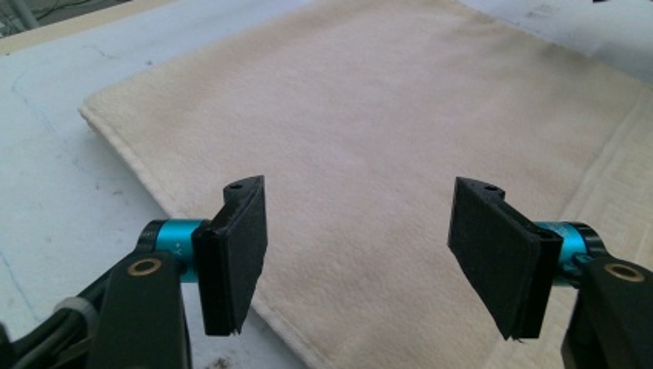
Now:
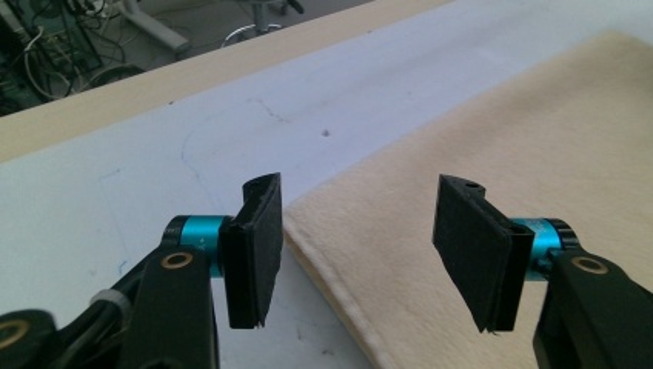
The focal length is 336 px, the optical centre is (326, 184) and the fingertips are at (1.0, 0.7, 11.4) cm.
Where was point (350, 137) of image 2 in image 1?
[169, 62]
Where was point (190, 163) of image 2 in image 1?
[19, 92]
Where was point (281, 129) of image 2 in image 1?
[110, 64]
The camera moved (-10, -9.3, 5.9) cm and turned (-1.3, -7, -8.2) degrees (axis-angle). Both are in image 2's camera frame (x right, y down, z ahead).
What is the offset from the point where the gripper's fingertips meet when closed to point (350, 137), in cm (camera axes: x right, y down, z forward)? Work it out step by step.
Same point in image 1: (169, 62)
Lens distortion: small
With the camera's turn undone = (169, 62) rotated by (1.3, 7, 8.2) degrees = (234, 41)
Disparity in x = 234 - 350 = -116 px
Pixels from centre = 234 - 326 = -92 px
Depth = (focal length * move right - pixels from centre * move ahead) / disparity = (336 * (-10) - (-92) * 5.9) / (-116) = (-3360 - (-542.8)) / (-116) = -2817.2 / (-116) = 24.3 cm
Right of the camera = (x - centre x) * depth / focal length = (350 - 326) * 24.3 / 336 = 1.7 cm
Down from the camera = (y - centre y) * depth / focal length = (137 - 184) * 24.3 / 336 = -3.4 cm
Offset = (right, down, depth) - fingertips = (1.7, -3.4, 24.3) - (1.0, 0.7, 11.4) = (0.7, -4.1, 12.9) cm
Between the fingers? no
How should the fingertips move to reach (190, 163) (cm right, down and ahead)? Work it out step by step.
Same point in image 1: (19, 92)
Lens distortion: small
With the camera's turn undone = (19, 92) rotated by (1.3, 7, 8.2) degrees = (100, 56)
Disparity in y = 56 - 163 = -107 px
Pixels from centre = 56 - 184 = -128 px
Depth = (focal length * move down - pixels from centre * move ahead) / disparity = (336 * (-9.3) - (-128) * 5.9) / (-107) = (-3124.8 - (-755.2)) / (-107) = -2369.6 / (-107) = 22.1 cm
Right of the camera = (x - centre x) * depth / focal length = (190 - 326) * 22.1 / 336 = -8.9 cm
Down from the camera = (y - centre y) * depth / focal length = (163 - 184) * 22.1 / 336 = -1.4 cm
Offset = (right, down, depth) - fingertips = (-8.9, -1.4, 22.1) - (1.0, 0.7, 11.4) = (-9.9, -2.1, 10.7) cm
Between the fingers? no
